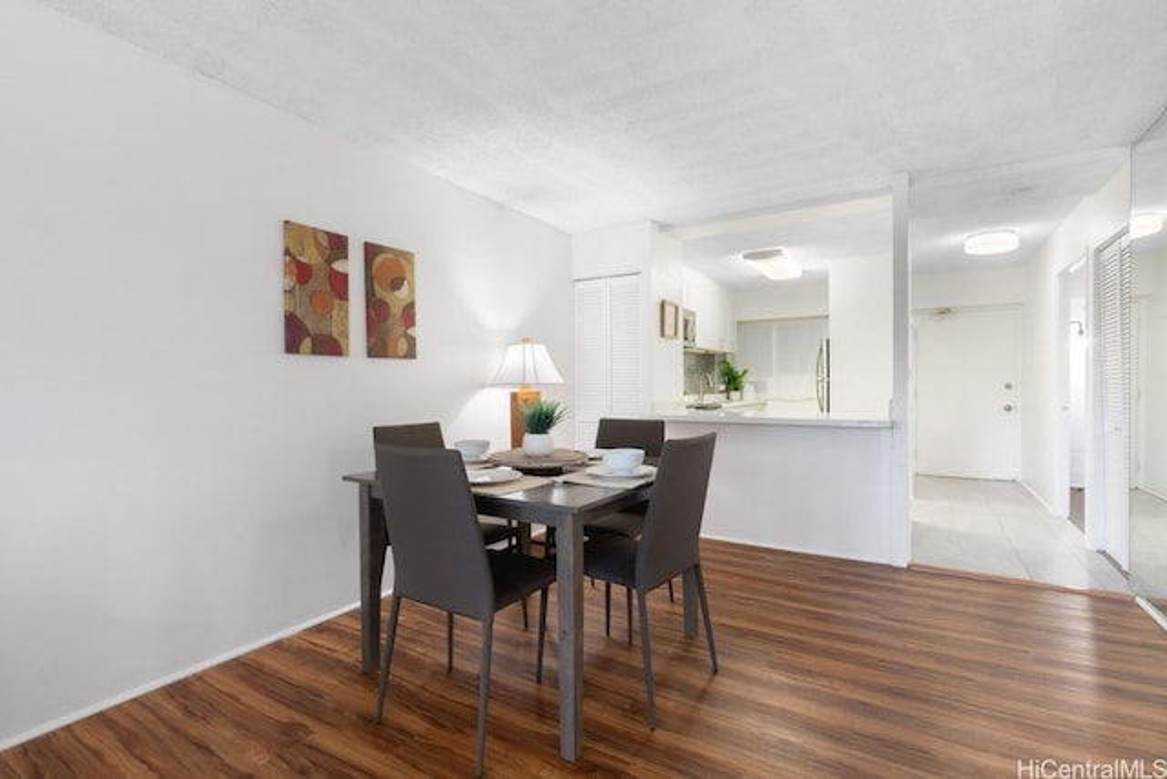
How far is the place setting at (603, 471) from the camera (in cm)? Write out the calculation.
Opposite edges: (562, 476), (655, 476)
Physical size ≈ 35.9 cm
Size in pixels = 655 − 562 = 93 px
Focal length ≈ 570 px
Depth = focal length × physical size ÷ size in pixels = 570 × 35.9 ÷ 93 = 220.0 cm
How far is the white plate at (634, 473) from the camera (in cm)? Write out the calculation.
Opposite edges: (585, 472), (656, 470)
Physical size ≈ 28.3 cm
Size in pixels = √((656 − 585)² + (472 − 470)²) = 71 px
Depth = focal length × physical size ÷ size in pixels = 570 × 28.3 ÷ 71 = 227.2 cm
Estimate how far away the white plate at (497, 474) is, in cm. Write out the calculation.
Opposite edges: (467, 477), (522, 474)
Physical size ≈ 20.9 cm
Size in pixels = √((522 − 467)² + (477 − 474)²) = 55 px
Depth = focal length × physical size ÷ size in pixels = 570 × 20.9 ÷ 55 = 216.6 cm
